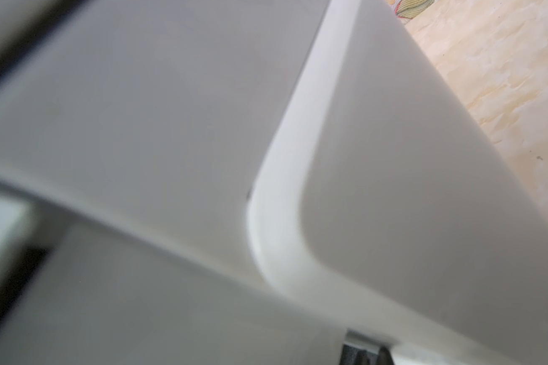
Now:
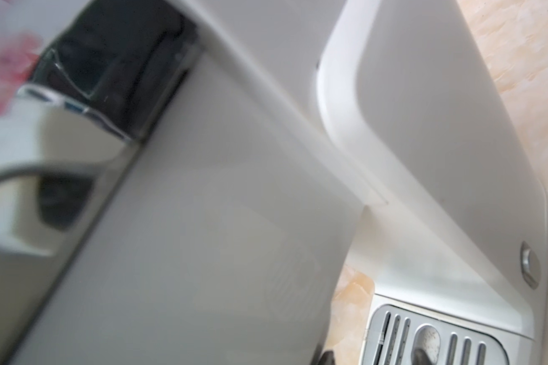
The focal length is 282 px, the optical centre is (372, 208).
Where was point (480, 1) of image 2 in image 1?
[496, 1]
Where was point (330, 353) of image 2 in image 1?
moved
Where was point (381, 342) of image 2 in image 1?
out of view
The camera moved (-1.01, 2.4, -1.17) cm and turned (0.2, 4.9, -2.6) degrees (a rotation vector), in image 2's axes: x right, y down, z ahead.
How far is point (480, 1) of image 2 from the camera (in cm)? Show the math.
Same point in image 1: (496, 1)
Lens distortion: small, but non-square pixels can throw off triangulation
Depth by eye ≈ 35.8 cm
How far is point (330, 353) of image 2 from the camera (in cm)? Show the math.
Same point in image 1: it moved, so can't triangulate
Depth by eye ≈ 9.2 cm
